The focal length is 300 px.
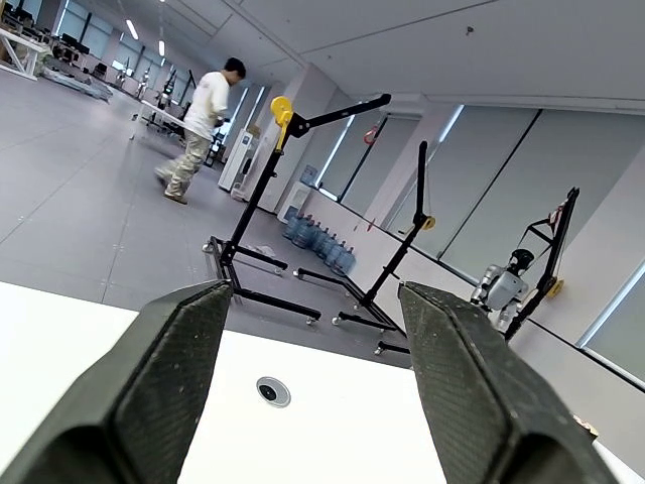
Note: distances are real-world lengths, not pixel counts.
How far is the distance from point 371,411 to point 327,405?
0.101 m

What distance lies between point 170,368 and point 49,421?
2.2cm

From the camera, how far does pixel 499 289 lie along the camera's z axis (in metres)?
2.054

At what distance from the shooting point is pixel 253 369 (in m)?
0.485

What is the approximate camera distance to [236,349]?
0.506 m

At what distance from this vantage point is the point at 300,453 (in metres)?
0.390

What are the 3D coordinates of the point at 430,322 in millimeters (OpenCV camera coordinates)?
(27, 15, 77)

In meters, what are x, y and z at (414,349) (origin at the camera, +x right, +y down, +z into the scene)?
(0.027, 0.025, 0.088)

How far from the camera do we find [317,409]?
48.0 cm

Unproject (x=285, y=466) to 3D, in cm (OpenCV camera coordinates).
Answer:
(-4.3, 23.9, 36.3)

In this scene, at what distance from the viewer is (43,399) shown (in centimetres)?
28.7

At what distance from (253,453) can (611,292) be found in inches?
111.58

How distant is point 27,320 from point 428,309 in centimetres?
46.2

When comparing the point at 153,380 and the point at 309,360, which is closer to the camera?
the point at 153,380

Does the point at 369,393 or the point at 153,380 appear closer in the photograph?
the point at 153,380

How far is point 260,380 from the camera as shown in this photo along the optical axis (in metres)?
0.468

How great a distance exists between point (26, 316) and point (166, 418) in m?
0.426

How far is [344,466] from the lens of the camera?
1.341 ft

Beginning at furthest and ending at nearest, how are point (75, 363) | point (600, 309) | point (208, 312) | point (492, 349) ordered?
point (600, 309) > point (75, 363) > point (208, 312) > point (492, 349)

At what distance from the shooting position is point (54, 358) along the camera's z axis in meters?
0.331

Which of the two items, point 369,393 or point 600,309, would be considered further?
point 600,309

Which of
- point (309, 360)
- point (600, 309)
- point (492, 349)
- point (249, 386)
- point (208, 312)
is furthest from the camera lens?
point (600, 309)

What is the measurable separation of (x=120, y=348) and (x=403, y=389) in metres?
0.718
